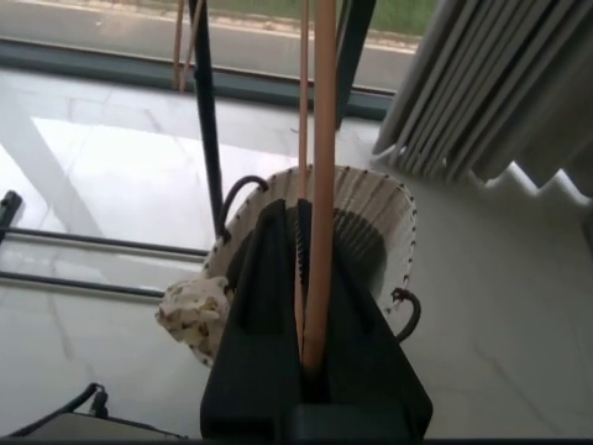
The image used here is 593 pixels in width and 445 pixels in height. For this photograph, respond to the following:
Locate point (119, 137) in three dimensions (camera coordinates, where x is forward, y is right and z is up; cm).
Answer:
(134.2, -61.7, 29.5)

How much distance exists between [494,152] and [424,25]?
0.44 m

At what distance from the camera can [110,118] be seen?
1373mm

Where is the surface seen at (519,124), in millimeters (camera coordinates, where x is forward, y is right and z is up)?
(1202, 630, 279)

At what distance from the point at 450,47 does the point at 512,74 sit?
0.572 ft

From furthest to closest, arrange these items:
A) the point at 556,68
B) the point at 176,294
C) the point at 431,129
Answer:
the point at 431,129 > the point at 556,68 > the point at 176,294

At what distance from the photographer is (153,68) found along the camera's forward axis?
1.44 m

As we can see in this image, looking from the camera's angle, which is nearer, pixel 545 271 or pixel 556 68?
pixel 556 68

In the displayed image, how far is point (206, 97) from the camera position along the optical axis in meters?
0.55

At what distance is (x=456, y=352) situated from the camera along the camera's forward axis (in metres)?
1.13

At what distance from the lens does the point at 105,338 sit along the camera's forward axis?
1032mm

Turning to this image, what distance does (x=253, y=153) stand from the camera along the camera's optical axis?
1380mm

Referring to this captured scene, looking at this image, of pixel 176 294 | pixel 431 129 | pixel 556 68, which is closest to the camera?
pixel 176 294

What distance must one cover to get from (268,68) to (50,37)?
0.83m

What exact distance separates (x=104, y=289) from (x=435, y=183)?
109.5 centimetres

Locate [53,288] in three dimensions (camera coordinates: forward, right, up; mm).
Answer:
(1073, -690, -189)

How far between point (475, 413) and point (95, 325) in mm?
1021

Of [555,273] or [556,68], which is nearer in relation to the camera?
[556,68]

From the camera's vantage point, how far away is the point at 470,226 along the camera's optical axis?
1.33m

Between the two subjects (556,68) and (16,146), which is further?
(16,146)

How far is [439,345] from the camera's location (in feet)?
3.72

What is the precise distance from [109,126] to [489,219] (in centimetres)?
131.8

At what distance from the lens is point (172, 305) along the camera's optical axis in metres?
0.61
